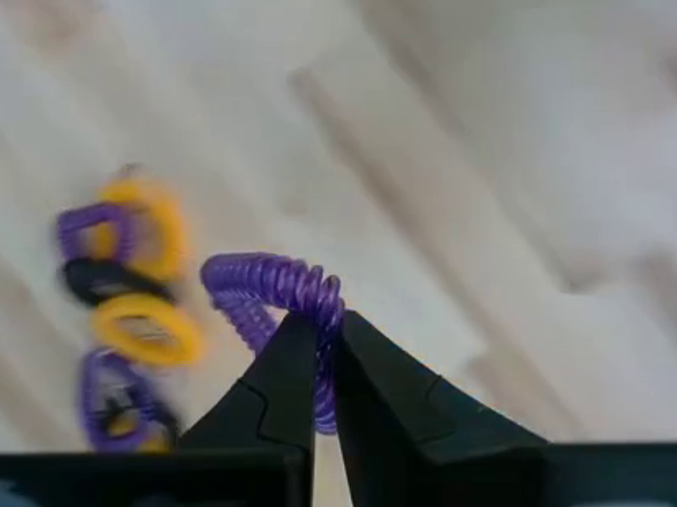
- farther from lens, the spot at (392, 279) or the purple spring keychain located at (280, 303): spot at (392, 279)
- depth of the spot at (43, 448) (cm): 29.9
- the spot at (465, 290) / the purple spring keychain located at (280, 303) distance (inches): 6.3
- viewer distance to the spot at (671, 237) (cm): 24.0
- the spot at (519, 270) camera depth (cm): 24.9
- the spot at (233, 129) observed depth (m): 0.244
